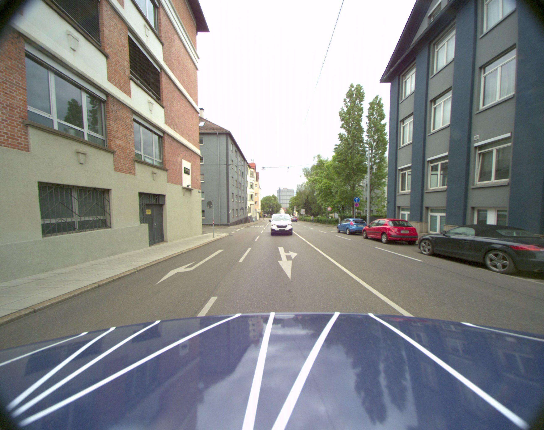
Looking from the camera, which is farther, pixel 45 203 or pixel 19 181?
pixel 45 203

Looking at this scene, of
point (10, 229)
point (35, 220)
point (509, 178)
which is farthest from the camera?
point (509, 178)

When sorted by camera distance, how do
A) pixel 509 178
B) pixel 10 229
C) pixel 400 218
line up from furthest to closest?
pixel 400 218 → pixel 509 178 → pixel 10 229

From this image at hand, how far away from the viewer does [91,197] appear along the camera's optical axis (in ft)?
23.3

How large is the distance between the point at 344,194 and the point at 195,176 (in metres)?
20.4

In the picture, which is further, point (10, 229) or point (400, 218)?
point (400, 218)

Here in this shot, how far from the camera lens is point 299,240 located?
13.0m

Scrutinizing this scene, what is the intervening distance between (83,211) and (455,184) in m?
17.6

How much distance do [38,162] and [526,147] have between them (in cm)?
1701

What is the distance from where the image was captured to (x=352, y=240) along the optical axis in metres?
12.9

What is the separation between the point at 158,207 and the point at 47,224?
5.50 metres

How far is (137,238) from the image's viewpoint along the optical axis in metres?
9.10

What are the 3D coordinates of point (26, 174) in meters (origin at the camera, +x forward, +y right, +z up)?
(5.03, -6.50, 1.12)

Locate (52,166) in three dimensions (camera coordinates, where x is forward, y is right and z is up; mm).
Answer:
(5614, -6493, 1482)

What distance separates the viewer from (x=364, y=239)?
13.5m

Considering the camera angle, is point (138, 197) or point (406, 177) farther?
point (406, 177)

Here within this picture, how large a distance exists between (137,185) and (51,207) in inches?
144

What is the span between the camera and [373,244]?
11.6m

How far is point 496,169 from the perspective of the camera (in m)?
9.14

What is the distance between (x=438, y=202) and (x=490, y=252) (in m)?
8.08

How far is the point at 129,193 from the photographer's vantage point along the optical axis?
8650 millimetres

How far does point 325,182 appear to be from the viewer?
35566 mm

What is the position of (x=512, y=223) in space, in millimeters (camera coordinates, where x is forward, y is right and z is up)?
(8223, 10309, -272)
